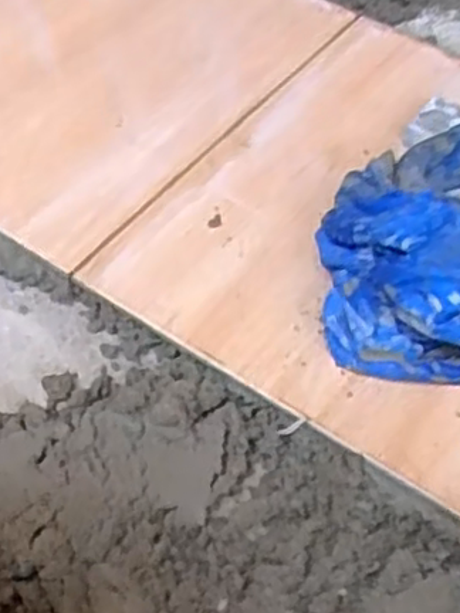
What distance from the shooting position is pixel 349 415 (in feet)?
1.94

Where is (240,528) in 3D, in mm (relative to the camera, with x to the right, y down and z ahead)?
(7, 146, 556)

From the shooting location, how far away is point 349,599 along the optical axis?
526 millimetres

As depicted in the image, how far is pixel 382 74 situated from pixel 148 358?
0.34 meters

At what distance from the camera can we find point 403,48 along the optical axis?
841 mm

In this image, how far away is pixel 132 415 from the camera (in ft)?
1.93

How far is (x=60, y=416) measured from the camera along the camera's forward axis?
0.59 meters

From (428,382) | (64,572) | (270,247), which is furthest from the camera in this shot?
(270,247)

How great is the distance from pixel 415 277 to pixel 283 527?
18.0 centimetres

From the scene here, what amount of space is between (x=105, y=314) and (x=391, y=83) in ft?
1.09

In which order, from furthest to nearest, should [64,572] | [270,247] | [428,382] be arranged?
1. [270,247]
2. [428,382]
3. [64,572]

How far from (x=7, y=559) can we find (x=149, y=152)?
1.221ft

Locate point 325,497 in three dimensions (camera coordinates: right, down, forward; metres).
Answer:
(0.063, 0.125, 0.561)

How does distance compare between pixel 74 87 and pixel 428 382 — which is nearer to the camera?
pixel 428 382

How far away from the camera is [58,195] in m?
0.72

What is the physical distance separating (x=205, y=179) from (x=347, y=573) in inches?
13.70

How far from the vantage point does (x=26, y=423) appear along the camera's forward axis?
0.58 metres

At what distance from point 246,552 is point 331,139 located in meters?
0.37

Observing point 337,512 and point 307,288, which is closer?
point 337,512

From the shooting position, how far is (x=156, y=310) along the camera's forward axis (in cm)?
64.9

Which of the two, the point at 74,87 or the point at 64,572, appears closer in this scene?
the point at 64,572

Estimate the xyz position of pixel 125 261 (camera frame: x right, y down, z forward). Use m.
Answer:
(-0.080, -0.032, 0.673)

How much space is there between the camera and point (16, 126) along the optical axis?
30.47 inches
